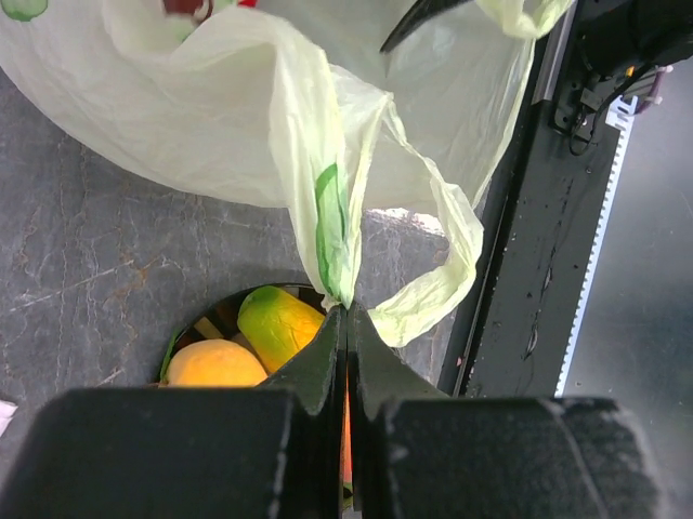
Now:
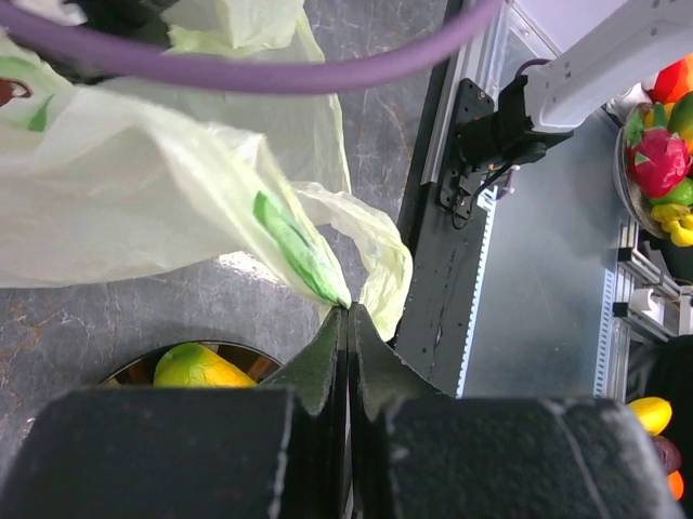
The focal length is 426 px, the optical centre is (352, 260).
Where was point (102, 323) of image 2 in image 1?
[195, 267]
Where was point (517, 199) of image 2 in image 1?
[666, 111]
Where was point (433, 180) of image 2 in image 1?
[547, 97]
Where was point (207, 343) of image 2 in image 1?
[287, 286]
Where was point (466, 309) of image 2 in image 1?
[584, 249]
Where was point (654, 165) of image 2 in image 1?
out of view
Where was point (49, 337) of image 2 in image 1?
[152, 279]
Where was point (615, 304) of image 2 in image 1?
out of view
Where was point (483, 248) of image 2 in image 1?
[612, 176]
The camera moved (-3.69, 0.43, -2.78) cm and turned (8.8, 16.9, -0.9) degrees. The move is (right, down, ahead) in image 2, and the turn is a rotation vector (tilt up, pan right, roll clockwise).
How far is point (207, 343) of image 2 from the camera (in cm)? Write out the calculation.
In image 1: (287, 286)
Lens distortion: small
Without the rotation = (287, 286) rotated by (-8.8, -16.9, 0.9) degrees = (144, 357)
Parallax in x = 144 − 207 = -63 px
Pixels from centre = 144 − 352 = -208 px
Depth = (focal length × move right − pixels from centre × move ahead) / parallax = (426 × (-3.69) − (-208) × (-2.78)) / (-63) = (-1571.94 − 578.24) / (-63) = -2150.18 / (-63) = 34.1 cm
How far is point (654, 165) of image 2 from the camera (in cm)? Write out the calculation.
In image 1: out of view, so can't triangulate
Estimated depth ≈ 73.8 cm
